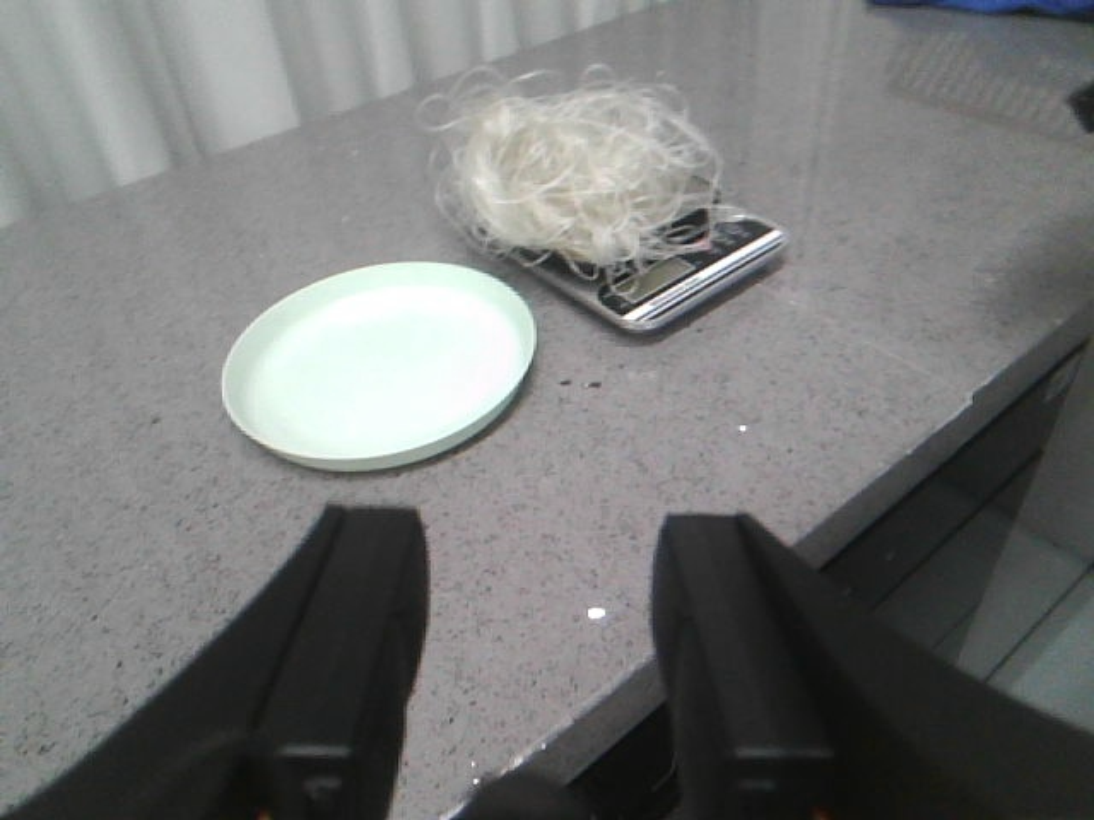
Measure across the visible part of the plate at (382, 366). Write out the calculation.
Real span ≈ 17.9 cm
Edge pixels: (222, 398), (534, 336)
Apparent span = √((534 - 222)² + (398 - 336)²) = 318 px
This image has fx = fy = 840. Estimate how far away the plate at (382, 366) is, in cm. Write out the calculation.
Distance = focal length · real span / apparent span = 840 · 17.9 / 318 = 47.3 cm
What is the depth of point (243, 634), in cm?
8.5
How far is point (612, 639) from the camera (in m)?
0.36
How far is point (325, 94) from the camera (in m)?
0.84
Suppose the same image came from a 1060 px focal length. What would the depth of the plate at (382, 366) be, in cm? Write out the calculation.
Distance = focal length · real span / apparent span = 1060 · 17.9 / 318 = 59.7 cm
